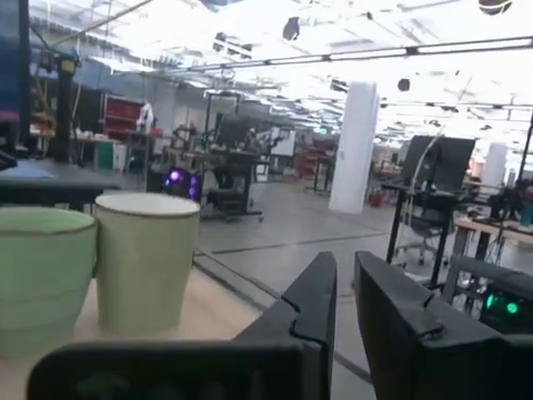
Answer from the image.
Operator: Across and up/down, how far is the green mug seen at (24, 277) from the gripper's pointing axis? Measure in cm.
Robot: Left 21.3 cm, down 8.4 cm.
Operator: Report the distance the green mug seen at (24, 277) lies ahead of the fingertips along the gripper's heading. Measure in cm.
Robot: About 12.4 cm.
